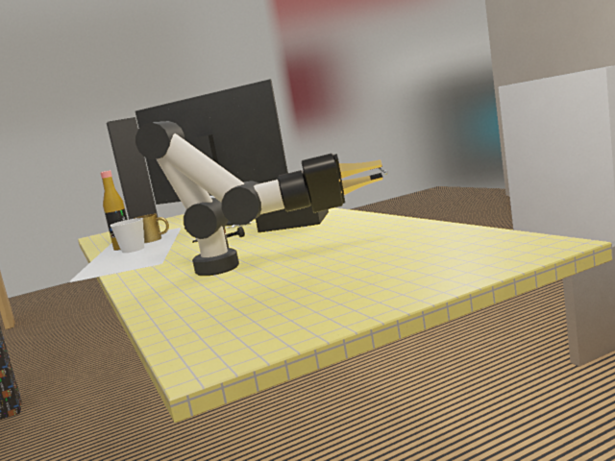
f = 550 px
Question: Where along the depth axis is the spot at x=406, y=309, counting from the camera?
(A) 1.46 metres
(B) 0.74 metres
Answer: B

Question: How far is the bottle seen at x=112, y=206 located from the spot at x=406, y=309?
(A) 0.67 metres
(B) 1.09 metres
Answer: B

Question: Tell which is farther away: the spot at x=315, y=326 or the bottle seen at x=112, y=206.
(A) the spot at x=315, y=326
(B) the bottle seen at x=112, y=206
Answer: B

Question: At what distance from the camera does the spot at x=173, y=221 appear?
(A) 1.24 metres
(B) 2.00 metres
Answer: B

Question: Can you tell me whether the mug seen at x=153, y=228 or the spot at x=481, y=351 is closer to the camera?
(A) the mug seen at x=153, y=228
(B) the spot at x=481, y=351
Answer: A

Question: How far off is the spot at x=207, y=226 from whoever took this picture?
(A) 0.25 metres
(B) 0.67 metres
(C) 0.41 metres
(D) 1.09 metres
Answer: D

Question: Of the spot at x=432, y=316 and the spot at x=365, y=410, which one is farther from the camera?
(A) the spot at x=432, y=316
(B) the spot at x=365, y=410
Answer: B

